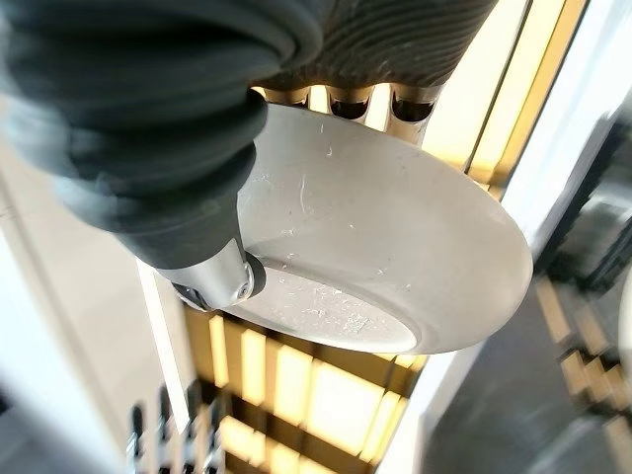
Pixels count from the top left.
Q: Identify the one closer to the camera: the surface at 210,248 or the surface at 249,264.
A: The surface at 210,248
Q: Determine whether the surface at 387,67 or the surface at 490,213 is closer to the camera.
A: The surface at 387,67
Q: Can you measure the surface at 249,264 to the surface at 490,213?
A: Approx. 88 mm
